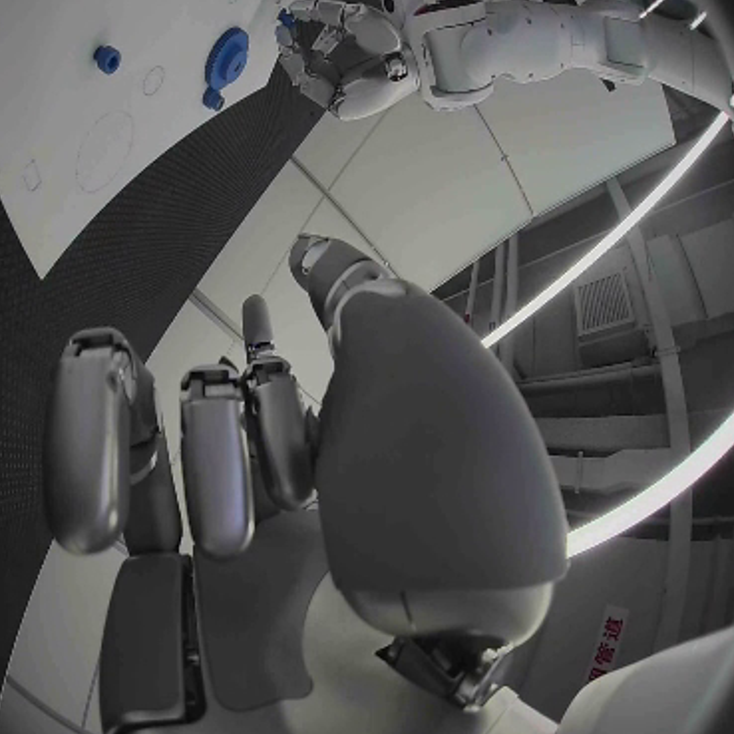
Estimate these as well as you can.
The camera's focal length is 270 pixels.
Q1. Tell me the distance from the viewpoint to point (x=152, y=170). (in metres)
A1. 0.206 m.

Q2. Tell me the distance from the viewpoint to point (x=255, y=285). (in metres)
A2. 1.243 m.

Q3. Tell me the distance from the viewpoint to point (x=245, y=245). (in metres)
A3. 1.179 m.

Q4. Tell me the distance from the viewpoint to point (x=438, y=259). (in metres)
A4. 1.636 m.

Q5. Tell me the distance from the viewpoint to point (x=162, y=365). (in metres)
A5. 1.071 m.

